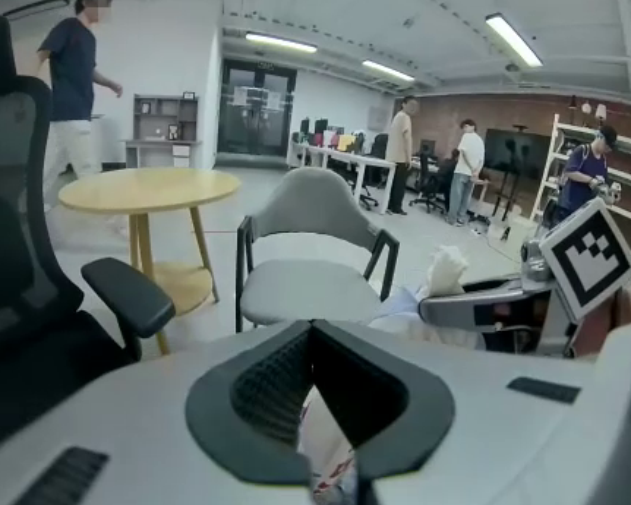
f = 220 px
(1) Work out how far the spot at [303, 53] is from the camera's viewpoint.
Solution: approx. 3.30 m
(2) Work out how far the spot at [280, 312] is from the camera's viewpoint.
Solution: approx. 0.60 m
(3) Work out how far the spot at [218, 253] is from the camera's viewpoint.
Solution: approx. 1.56 m
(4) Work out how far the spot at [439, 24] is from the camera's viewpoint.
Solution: approx. 1.78 m
